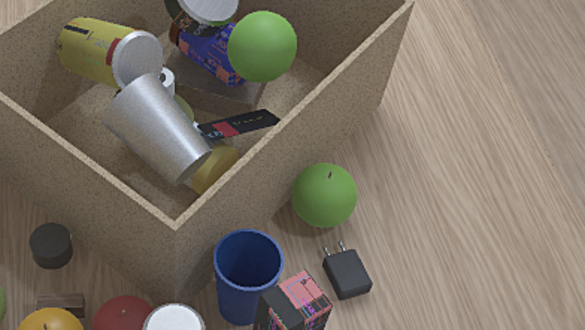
How far into the scene is the card near <239, 124>, counting from the camera, in centimeters? Roughly 82.7 cm
Let me know the depth of the point at <212, 18>. Report lengths in centimeters. Roughly 82.7 cm
What is the depth value of the point at <152, 184>, in centimeters? Roughly 85.2 cm
Which is more close to camera, the point at <255, 85> or the point at <252, 250>? The point at <252, 250>
Is the point at <63, 248> located more distant from the camera compared to the point at <500, 148>? No
quick q: the point at <370, 78> under 120 cm from the cam? Yes
Between the card near <239, 124> and the point at <255, 85>, what's the distance, in centimeters? Roughly 10.5 cm
